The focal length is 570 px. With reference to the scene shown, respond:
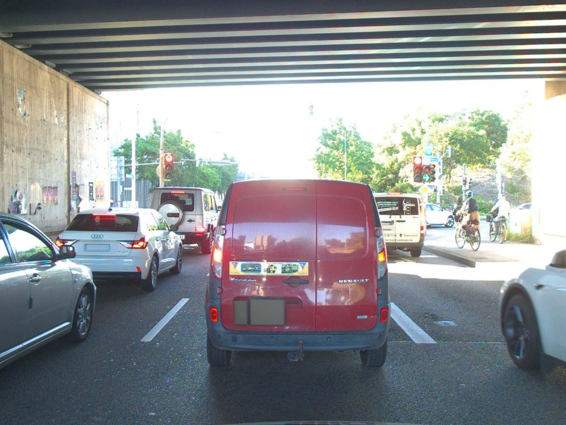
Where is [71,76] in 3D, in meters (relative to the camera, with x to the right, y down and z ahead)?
(-6.53, -4.02, 17.88)

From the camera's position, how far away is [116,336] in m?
6.82

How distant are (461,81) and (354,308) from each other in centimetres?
1498

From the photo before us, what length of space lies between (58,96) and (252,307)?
1285 cm

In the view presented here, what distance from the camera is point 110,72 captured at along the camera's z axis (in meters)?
17.8

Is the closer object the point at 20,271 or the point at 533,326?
the point at 20,271

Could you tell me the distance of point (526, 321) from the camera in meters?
5.56

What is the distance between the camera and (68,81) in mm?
16498

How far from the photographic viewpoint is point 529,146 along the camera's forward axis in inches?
729

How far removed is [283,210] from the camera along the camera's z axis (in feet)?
16.7

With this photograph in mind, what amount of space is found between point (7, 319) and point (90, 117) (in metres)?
14.8

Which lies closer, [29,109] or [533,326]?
[533,326]

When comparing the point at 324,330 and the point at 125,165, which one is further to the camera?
the point at 125,165

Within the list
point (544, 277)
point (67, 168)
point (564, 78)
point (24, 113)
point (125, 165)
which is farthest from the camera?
point (125, 165)

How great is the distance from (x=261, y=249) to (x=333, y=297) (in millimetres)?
758

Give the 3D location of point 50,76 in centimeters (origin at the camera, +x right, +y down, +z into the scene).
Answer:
(-613, -342, 1527)

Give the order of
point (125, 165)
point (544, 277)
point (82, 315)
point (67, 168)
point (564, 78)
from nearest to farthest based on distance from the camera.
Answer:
point (544, 277)
point (82, 315)
point (67, 168)
point (564, 78)
point (125, 165)

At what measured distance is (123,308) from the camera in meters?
8.55

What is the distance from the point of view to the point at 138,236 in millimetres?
9888

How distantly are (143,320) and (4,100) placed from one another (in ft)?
24.8

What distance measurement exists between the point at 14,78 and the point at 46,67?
1.85 m

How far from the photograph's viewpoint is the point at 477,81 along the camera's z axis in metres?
18.1

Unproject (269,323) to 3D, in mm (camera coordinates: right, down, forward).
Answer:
(-122, 926, 5030)
